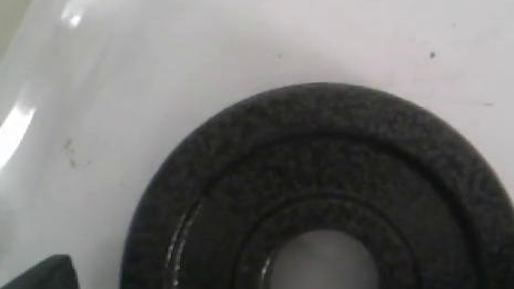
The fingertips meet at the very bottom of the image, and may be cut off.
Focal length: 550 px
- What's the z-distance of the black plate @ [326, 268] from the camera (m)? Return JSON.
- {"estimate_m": 0.132}
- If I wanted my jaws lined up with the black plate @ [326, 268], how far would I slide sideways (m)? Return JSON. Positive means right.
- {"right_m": 0.005}
